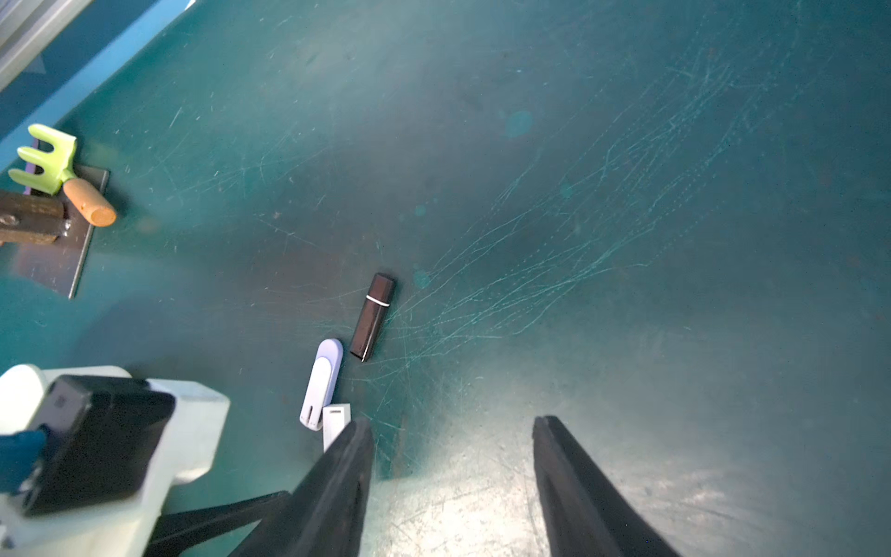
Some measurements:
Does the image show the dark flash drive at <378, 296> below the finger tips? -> No.
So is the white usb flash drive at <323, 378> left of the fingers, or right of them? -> Left, I think.
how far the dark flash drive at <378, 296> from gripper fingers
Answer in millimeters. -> That's about 139 millimeters.
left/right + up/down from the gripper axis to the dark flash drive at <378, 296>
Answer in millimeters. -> Shift 48 millimeters left and 30 millimeters down.
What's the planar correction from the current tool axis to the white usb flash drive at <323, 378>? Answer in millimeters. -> Go 90 millimeters left and 82 millimeters down.
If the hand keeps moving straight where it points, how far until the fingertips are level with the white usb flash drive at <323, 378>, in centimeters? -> I'd say 10.6 centimeters.
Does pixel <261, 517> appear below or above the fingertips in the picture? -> In the picture, pixel <261, 517> is below the fingertips.
